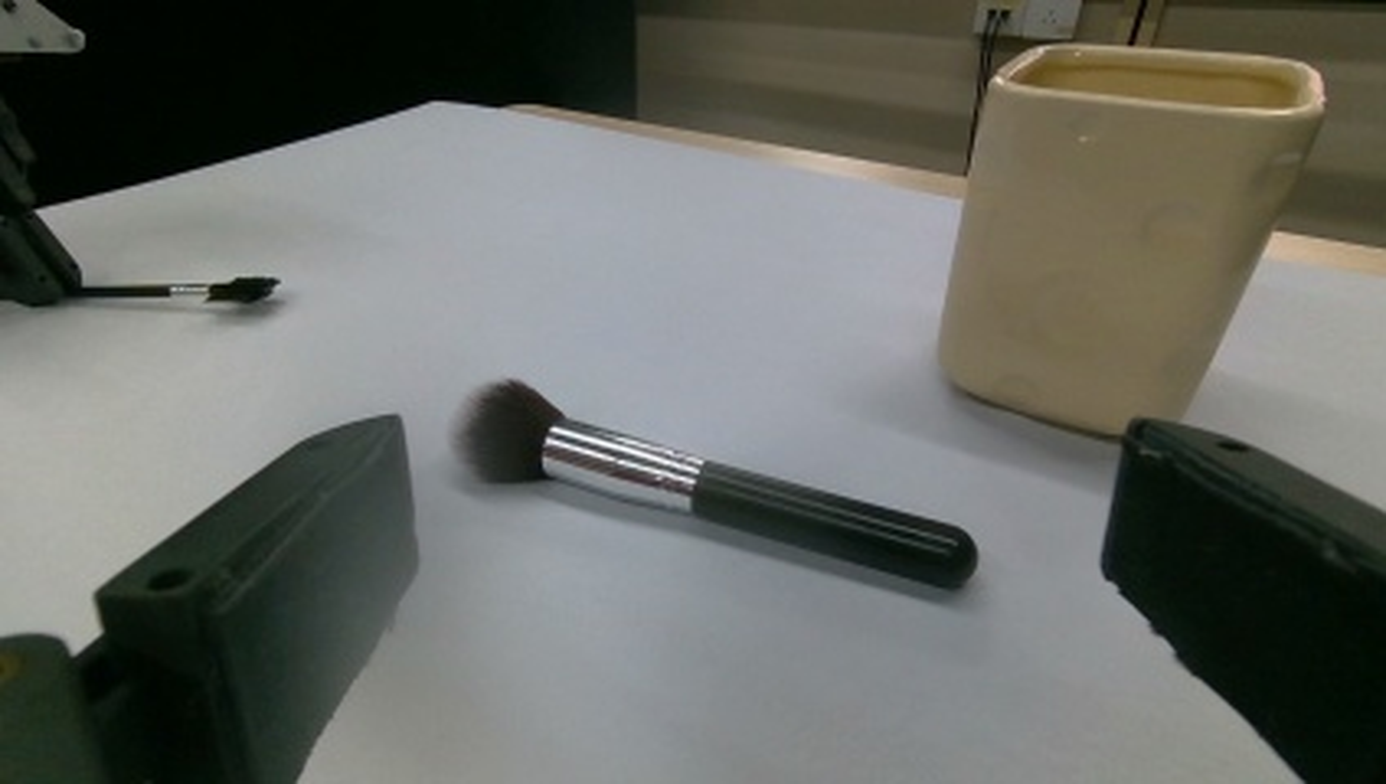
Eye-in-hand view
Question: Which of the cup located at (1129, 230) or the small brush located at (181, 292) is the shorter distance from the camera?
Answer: the cup

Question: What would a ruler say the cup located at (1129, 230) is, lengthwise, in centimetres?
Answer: 13.1 centimetres

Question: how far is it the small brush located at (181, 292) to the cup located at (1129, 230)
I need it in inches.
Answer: 15.7 inches

